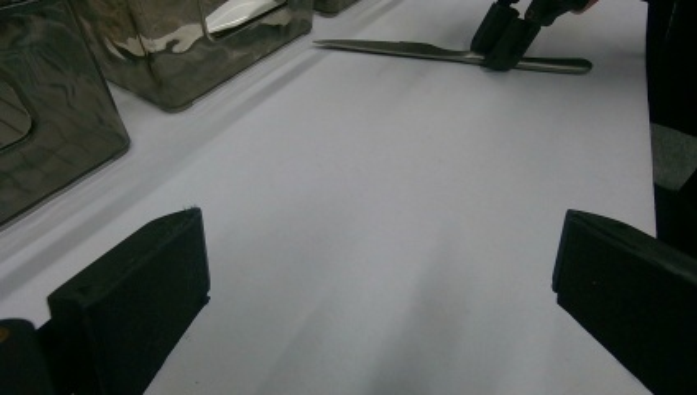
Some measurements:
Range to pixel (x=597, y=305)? around 2.7 inches
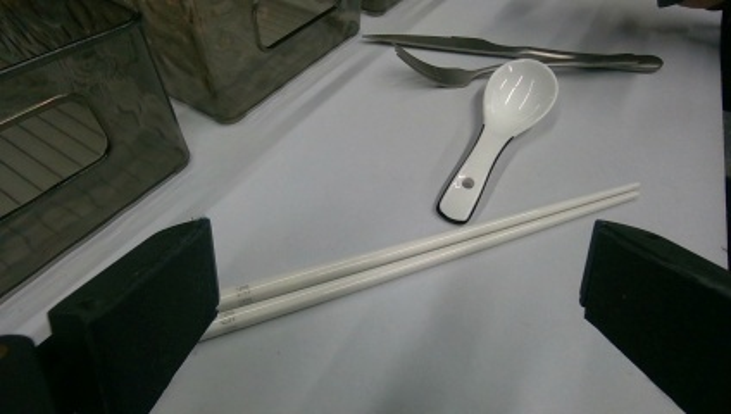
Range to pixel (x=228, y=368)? around 5.5 inches
